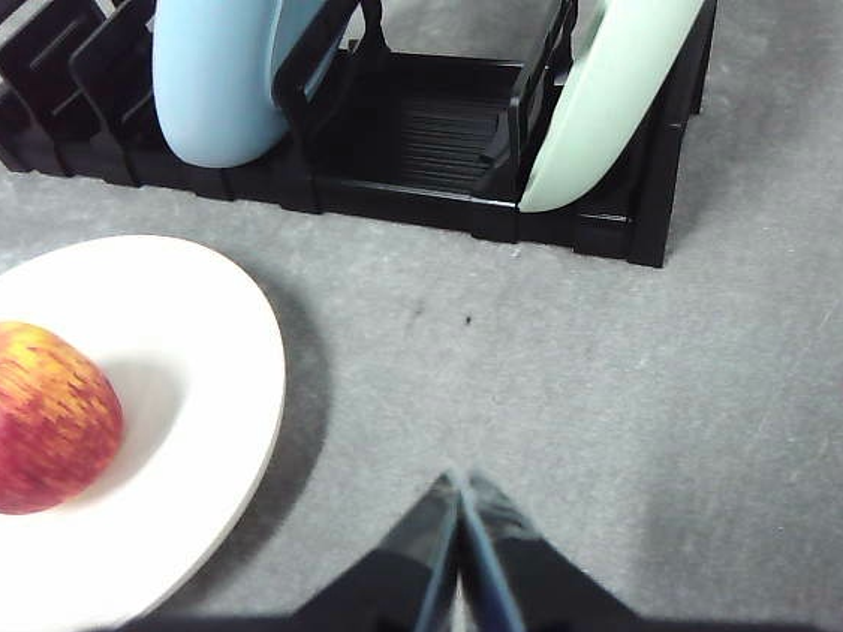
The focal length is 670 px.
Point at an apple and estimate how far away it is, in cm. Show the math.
Location: (45, 411)
Edge pixels: (46, 330), (46, 508)
Span in the image = 508 - 330 = 178 px
Physical span ≈ 7.0 cm
Depth = focal length * physical span / span in the image = 670 * 7.0 / 178 = 26.3 cm
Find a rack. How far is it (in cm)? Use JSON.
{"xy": [427, 141], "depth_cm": 37.1}
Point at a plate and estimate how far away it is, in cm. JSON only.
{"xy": [181, 330], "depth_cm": 31.9}
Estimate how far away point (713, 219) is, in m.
0.316
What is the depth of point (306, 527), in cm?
26.6
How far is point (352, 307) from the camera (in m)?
0.322
